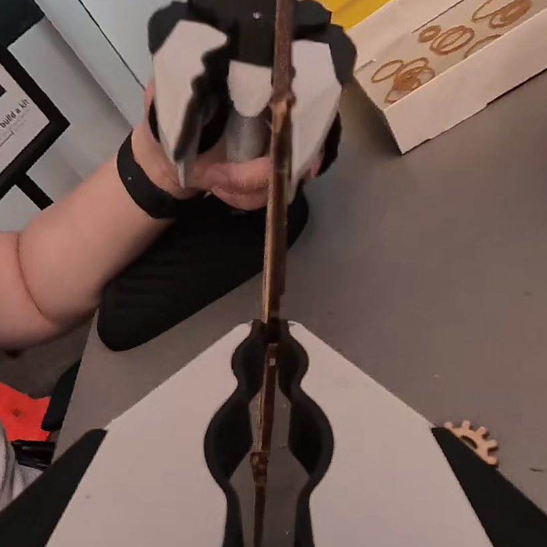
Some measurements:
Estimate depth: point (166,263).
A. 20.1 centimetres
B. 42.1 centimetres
B
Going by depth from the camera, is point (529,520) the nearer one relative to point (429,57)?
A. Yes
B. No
A
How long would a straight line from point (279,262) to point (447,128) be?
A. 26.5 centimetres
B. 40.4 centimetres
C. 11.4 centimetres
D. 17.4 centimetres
A
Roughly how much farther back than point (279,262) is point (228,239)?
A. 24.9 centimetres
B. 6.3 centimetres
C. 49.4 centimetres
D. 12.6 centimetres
A
